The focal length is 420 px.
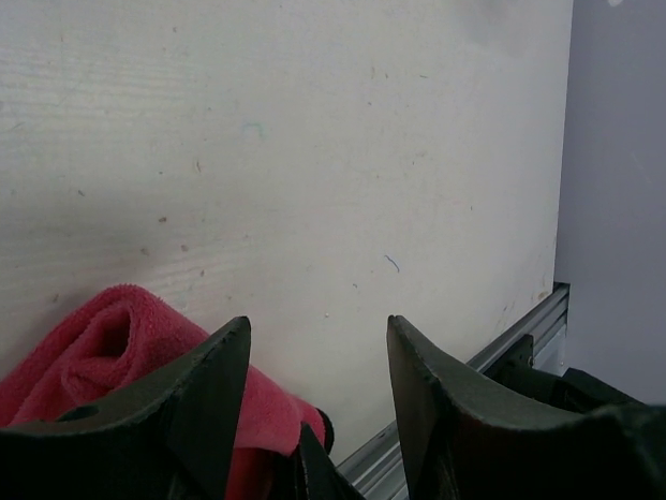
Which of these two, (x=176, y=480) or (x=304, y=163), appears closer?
(x=176, y=480)

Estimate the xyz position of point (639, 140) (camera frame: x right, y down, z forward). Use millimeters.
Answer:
(442, -158, 585)

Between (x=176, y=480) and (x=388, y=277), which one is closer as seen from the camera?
(x=176, y=480)

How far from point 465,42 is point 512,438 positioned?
0.39 metres

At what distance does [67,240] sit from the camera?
0.515ft

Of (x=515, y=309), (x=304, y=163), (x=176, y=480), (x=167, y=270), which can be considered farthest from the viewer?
(x=515, y=309)

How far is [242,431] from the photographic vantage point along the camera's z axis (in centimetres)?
17.6

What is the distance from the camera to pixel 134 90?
0.552 ft

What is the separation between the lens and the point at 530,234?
0.54 meters

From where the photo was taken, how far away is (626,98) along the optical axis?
585 mm

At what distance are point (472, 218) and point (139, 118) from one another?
32.1cm

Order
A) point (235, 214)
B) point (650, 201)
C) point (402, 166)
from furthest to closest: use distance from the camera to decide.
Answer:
point (650, 201) → point (402, 166) → point (235, 214)

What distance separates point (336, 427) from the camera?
0.943ft

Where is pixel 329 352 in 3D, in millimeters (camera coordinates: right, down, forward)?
(-2, 67, 274)

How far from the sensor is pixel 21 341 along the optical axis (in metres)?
0.15

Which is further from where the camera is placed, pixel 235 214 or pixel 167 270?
pixel 235 214

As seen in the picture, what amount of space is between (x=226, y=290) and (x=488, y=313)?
0.35 meters

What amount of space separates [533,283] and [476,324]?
0.598ft

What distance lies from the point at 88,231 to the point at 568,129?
69.2cm

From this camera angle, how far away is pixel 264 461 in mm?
210

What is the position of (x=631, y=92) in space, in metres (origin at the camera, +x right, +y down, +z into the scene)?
(0.425, -0.224, 0.580)

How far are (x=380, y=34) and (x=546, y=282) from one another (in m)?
0.49

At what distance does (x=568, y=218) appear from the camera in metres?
0.67
